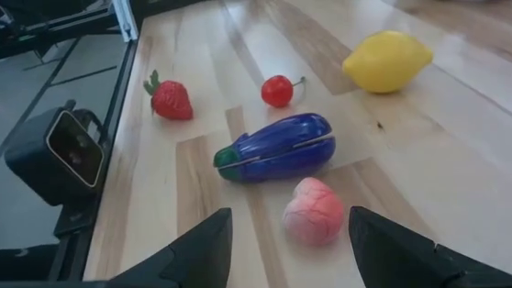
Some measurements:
- Rotate the picture 90 degrees clockwise. Does the strawberry at (169, 101) end up below or above the cherry at (277, 86)?
= above
- Which direction, left or right in the image, do you nudge the cherry at (277, 86) to move it farther from the strawberry at (169, 101)?
= right
